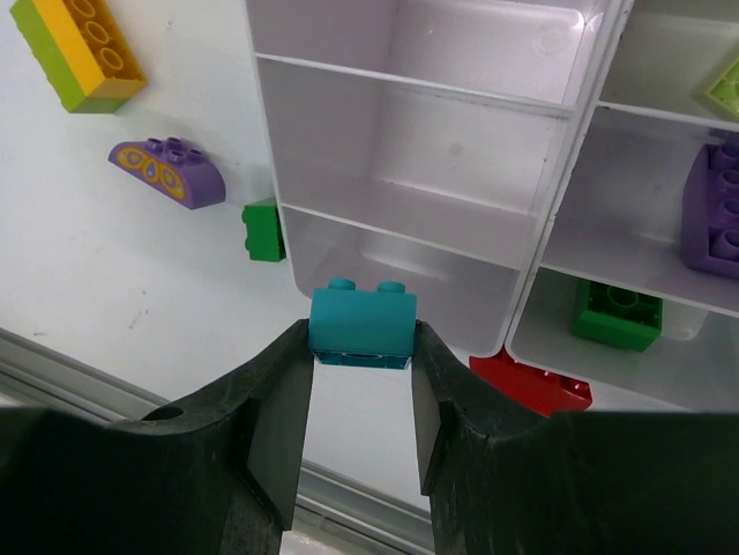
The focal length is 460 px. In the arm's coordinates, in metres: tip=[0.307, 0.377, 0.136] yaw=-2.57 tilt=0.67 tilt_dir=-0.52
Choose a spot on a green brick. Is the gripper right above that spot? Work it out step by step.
Green brick: pixel (266, 245)
Going straight down, the gripper lands at: (361, 332)
Offset right in the picture ≈ -0.091 m
Offset up in the picture ≈ 0.004 m
Picture right, in the arm's axes = (cos(yaw), sin(yaw)) = (cos(-2.57), sin(-2.57)) = (-0.841, -0.541)
Picture up, in the arm's axes = (-sin(yaw), cos(yaw)) = (0.541, -0.841)
Move = offset right × picture right + offset up × picture up = -0.091 × (-0.841, -0.541) + 0.004 × (0.541, -0.841) = (0.079, 0.046) m
Target = tip + move = (0.307, 0.377) + (0.079, 0.046) = (0.386, 0.423) m
Length of the move = √(0.079² + 0.046²) = 0.091 m
Lined up (within 0.02 m)? 0.091 ≥ 0.02, so no
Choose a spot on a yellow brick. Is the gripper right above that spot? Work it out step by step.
Yellow brick: pixel (83, 28)
Going straight down, the gripper lands at: (361, 332)
Offset right in the picture ≈ -0.206 m
Offset up in the picture ≈ 0.122 m
Picture right, in the arm's axes = (cos(yaw), sin(yaw)) = (cos(-2.57), sin(-2.57)) = (-0.841, -0.541)
Picture up, in the arm's axes = (-sin(yaw), cos(yaw)) = (0.541, -0.841)
Move = offset right × picture right + offset up × picture up = -0.206 × (-0.841, -0.541) + 0.122 × (0.541, -0.841) = (0.239, 0.009) m
Target = tip + move = (0.307, 0.377) + (0.239, 0.009) = (0.546, 0.386) m
Length of the move = √(0.239² + 0.009²) = 0.239 m
Lined up (within 0.02 m)? 0.239 ≥ 0.02, so no
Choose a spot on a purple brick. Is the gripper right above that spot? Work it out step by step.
Purple brick: pixel (173, 167)
Going straight down, the gripper lands at: (361, 332)
Offset right in the picture ≈ -0.148 m
Offset up in the picture ≈ 0.045 m
Picture right, in the arm's axes = (cos(yaw), sin(yaw)) = (cos(-2.57), sin(-2.57)) = (-0.841, -0.541)
Picture up, in the arm's axes = (-sin(yaw), cos(yaw)) = (0.541, -0.841)
Move = offset right × picture right + offset up × picture up = -0.148 × (-0.841, -0.541) + 0.045 × (0.541, -0.841) = (0.149, 0.042) m
Target = tip + move = (0.307, 0.377) + (0.149, 0.042) = (0.456, 0.419) m
Length of the move = √(0.149² + 0.042²) = 0.155 m
Lined up (within 0.02 m)? 0.155 ≥ 0.02, so no
